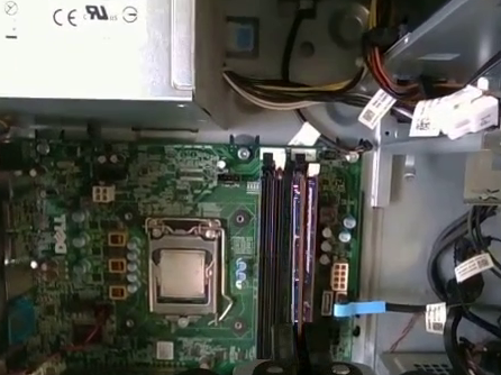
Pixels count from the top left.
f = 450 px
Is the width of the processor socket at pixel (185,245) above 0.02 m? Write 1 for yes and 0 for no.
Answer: 1
